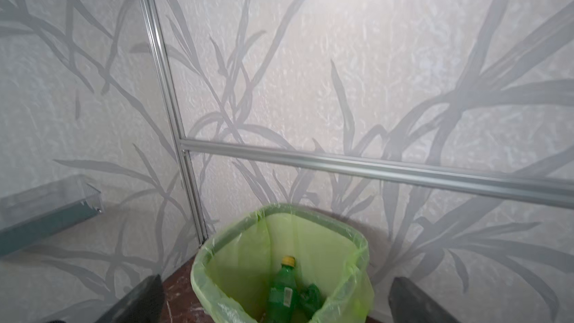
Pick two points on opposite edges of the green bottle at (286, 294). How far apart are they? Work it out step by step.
Physical size ~ 6.2 cm
Opposite edges: (269, 291), (297, 297)
Apparent size = sqrt((297 - 269)**2 + (297 - 291)**2) = 29 px
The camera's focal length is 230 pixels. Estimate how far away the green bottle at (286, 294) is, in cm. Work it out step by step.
Depth = focal length * physical size / apparent size = 230 * 6.2 / 29 = 49.2 cm
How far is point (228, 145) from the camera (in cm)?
71.5
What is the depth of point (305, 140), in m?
0.580
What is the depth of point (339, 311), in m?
0.297
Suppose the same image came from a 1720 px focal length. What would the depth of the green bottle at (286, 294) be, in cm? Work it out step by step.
Depth = focal length * physical size / apparent size = 1720 * 6.2 / 29 = 367.7 cm
